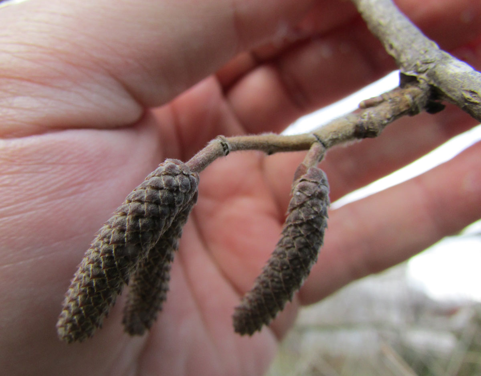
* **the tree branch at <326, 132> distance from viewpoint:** 2 inches.
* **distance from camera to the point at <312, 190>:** 2 inches.
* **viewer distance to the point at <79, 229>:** 2 inches.
